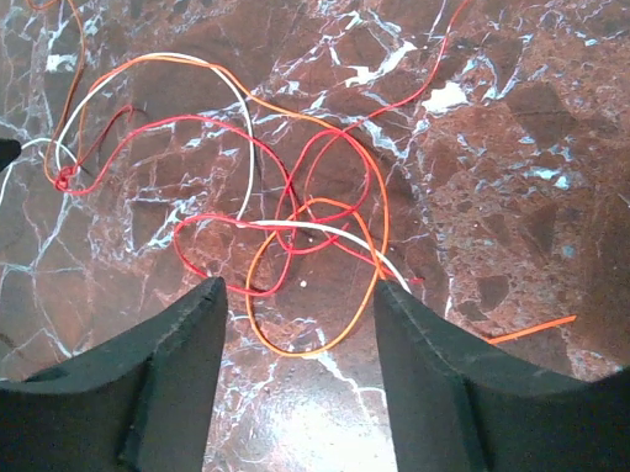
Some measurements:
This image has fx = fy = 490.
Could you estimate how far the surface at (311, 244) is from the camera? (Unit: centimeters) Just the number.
26.9
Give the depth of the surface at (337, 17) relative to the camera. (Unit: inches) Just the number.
11.1
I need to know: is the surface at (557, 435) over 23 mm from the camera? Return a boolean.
true
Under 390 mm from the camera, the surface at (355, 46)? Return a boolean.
true
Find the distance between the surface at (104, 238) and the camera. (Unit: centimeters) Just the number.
36.4
